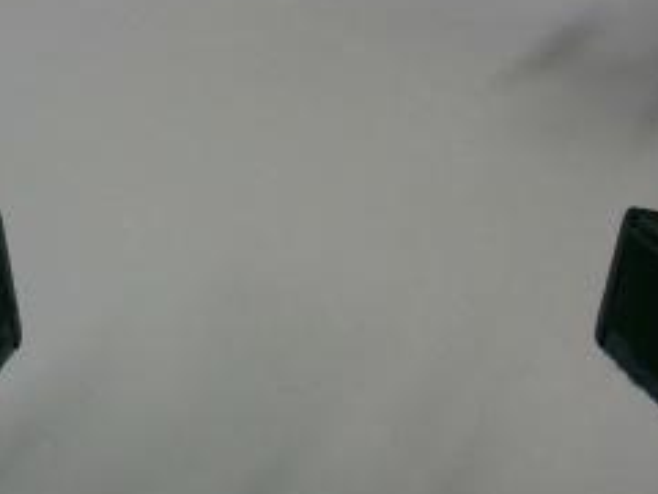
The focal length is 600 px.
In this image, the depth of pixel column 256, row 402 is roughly fifteen centimetres.
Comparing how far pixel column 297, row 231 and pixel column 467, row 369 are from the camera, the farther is pixel column 297, row 231.
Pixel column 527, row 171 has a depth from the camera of twenty-four centimetres.
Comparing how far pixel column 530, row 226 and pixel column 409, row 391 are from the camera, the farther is pixel column 530, row 226.
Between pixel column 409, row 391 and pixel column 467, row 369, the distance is two centimetres.
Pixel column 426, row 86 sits twenty-nine centimetres from the camera.
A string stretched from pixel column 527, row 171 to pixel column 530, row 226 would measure three centimetres.
